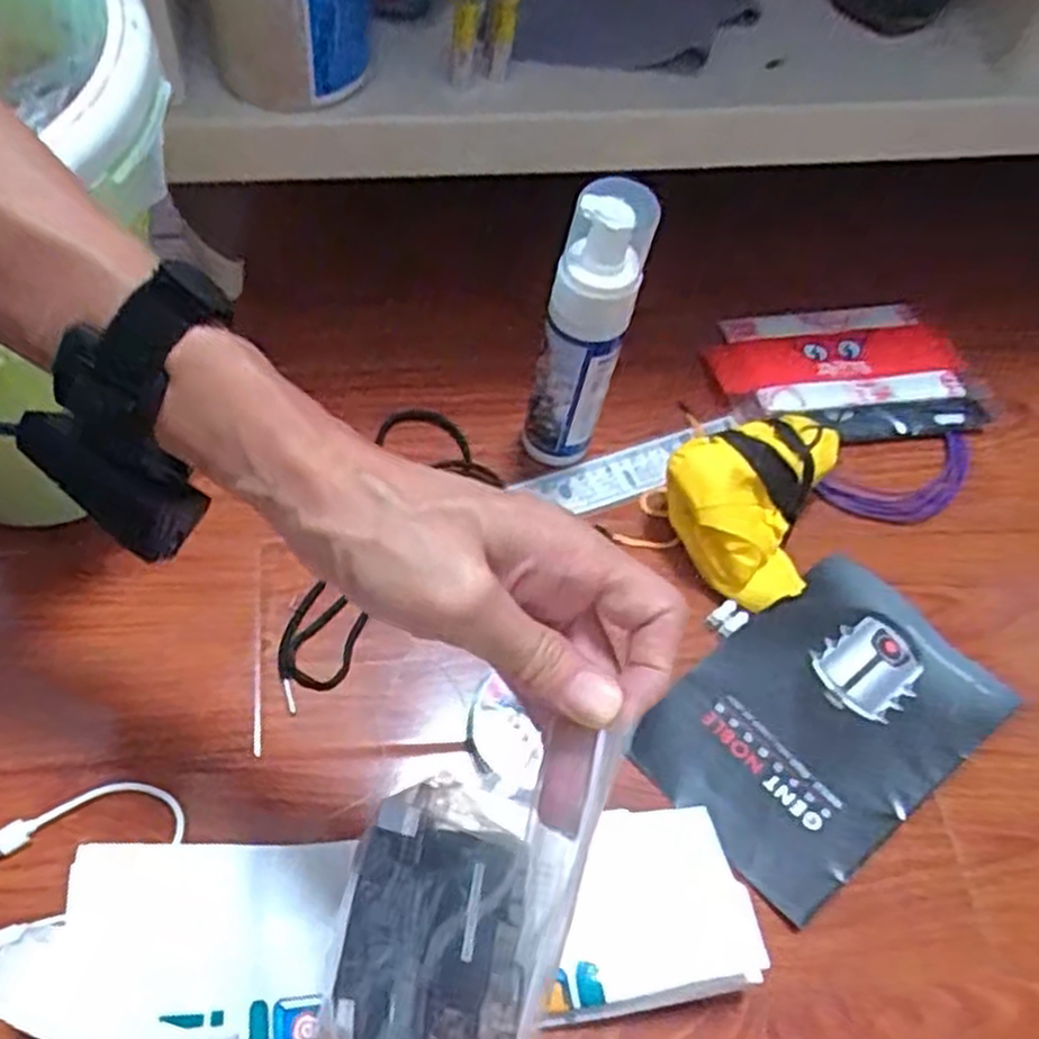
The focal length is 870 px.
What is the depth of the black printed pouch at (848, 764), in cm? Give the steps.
Edge pixels: (937, 631), (722, 848)
Physical span ≈ 17.9 cm
Span in pixels = √((937 − 722)² + (848 − 631)²) = 305 px
Distance from the camera = focal length × physical span ÷ span in pixels = 870 × 17.9 ÷ 305 = 51.1 cm
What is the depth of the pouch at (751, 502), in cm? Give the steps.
Edge pixels: (751, 420), (753, 614)
Physical span ≈ 12.0 cm
Span in pixels = √((753 − 751)² + (614 − 420)²) = 194 px
Distance from the camera = focal length × physical span ÷ span in pixels = 870 × 12.0 ÷ 194 = 53.8 cm
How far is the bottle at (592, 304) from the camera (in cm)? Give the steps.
Edge pixels: (626, 177), (544, 466)
Physical span ≈ 17.7 cm
Span in pixels = √((626 − 544)² + (466 − 177)²) = 300 px
Distance from the camera = focal length × physical span ÷ span in pixels = 870 × 17.7 ÷ 300 = 51.3 cm
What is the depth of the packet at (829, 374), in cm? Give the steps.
Edge pixels: (716, 389), (967, 369)
Physical span ≈ 17.9 cm
Span in pixels = √((967 − 716)² + (389 − 369)²) = 252 px
Distance from the camera = focal length × physical span ÷ span in pixels = 870 × 17.9 ÷ 252 = 61.8 cm
